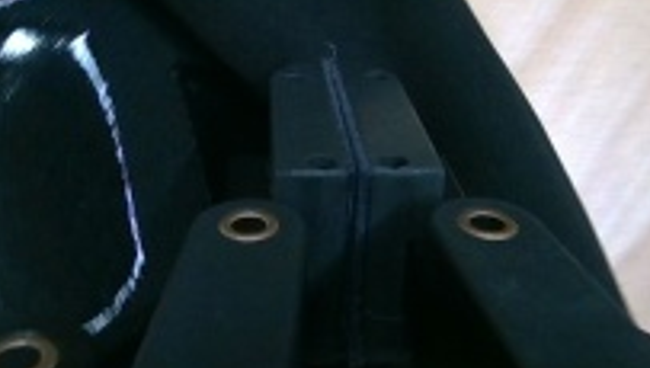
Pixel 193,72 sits 10.3 cm from the camera.
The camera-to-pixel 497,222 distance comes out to 7.8 cm.
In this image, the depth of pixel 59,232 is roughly 9.3 cm.
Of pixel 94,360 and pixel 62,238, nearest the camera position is pixel 94,360.
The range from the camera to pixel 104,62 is 9.9 cm.
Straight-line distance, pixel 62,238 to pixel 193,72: 3.1 cm.
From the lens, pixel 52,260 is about 9.2 cm away.
